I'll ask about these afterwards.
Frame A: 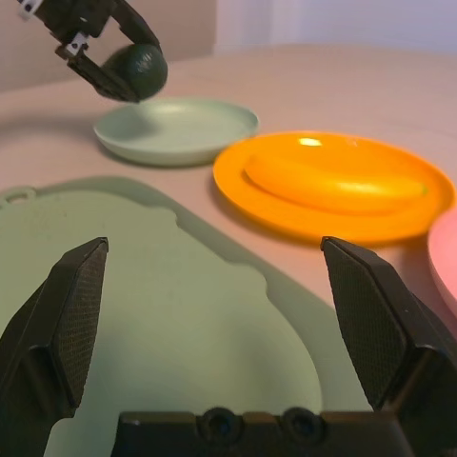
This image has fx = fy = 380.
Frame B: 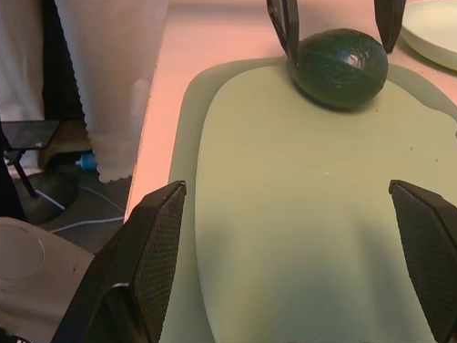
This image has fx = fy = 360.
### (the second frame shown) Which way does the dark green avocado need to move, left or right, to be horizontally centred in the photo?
left

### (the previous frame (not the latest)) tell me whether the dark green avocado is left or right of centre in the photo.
left

